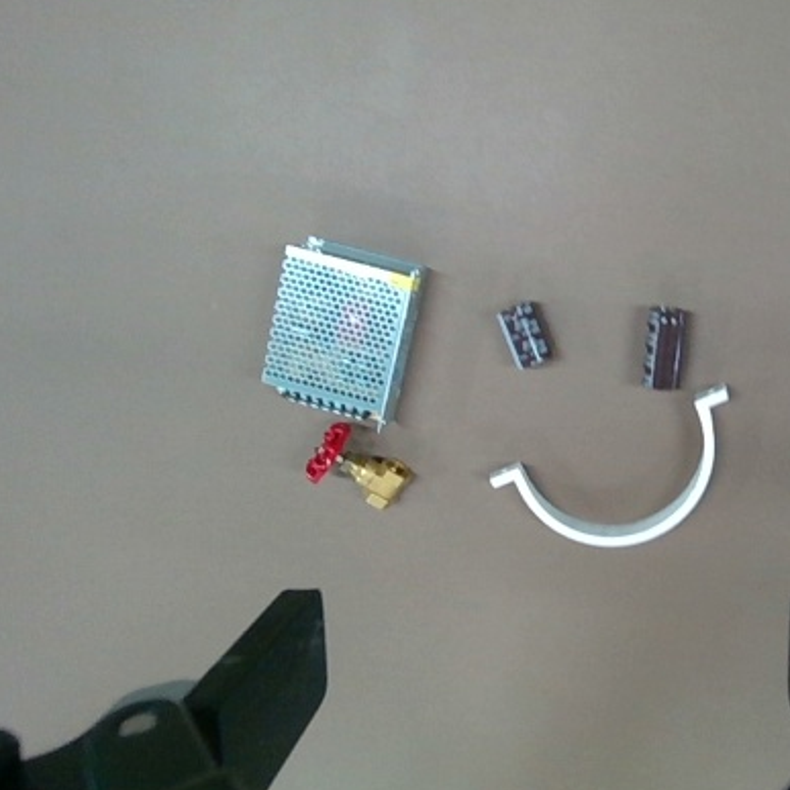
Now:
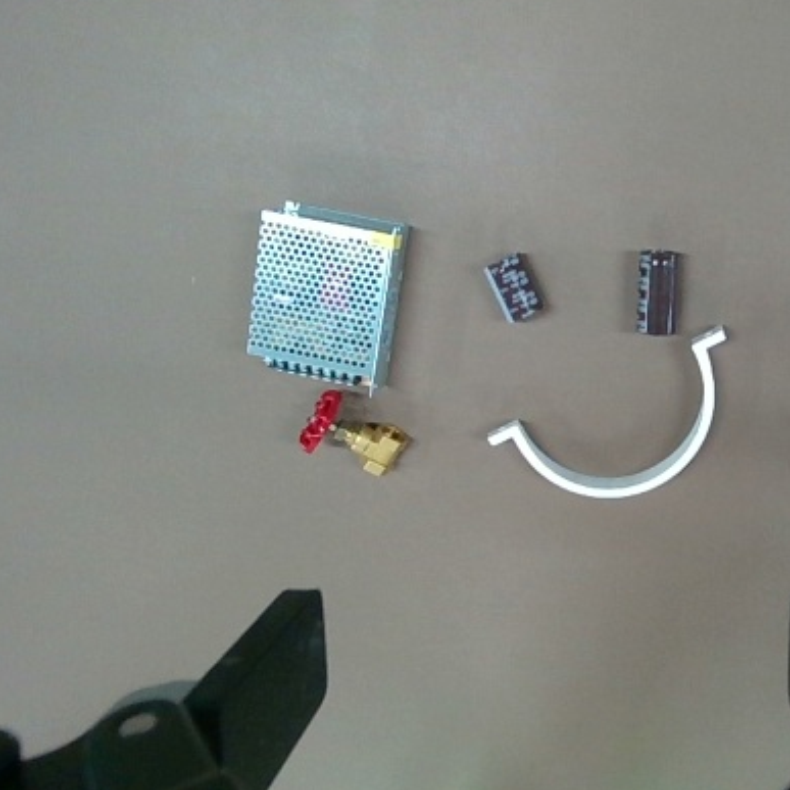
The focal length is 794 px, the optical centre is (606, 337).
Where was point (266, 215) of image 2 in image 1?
[290, 250]
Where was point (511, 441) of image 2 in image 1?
[512, 484]
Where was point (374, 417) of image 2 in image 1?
[380, 451]
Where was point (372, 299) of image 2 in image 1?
[387, 337]
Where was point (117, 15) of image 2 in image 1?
[162, 49]
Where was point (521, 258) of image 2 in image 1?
[534, 306]
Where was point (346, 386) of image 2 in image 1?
[354, 420]
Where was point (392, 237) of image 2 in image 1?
[411, 279]
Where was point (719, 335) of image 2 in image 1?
[722, 394]
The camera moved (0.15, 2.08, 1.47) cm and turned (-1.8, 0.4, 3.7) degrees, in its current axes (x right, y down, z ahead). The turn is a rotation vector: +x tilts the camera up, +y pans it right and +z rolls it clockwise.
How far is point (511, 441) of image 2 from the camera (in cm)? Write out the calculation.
Match in image 1: (512, 484)
Lens distortion: small
With the camera's turn undone = (512, 484) rotated by (1.8, -0.4, -3.7) degrees = (516, 464)
Shift in y = 464 - 441 = 23 px
Pixels from centre = 464 - 337 = 127 px
Depth = (focal length × move down - pixels from centre × move ahead) / shift = (794 × 2.08 - 127 × 1.47) / 23 = (1651.52 - 186.69) / 23 = 1464.83 / 23 = 63.7 cm
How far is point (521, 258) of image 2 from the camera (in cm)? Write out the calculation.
Match in image 1: (534, 306)
Lens distortion: small
With the camera's turn undone = (534, 306) rotated by (1.8, -0.4, -3.7) degrees = (526, 286)
Shift in y = 286 - 258 = 28 px
Pixels from centre = 286 - 337 = -51 px
Depth = (focal length × move down - pixels from centre × move ahead) / shift = (794 × 2.08 - (-51) × 1.47) / 28 = (1651.52 - (-74.97)) / 28 = 1726.49 / 28 = 61.7 cm
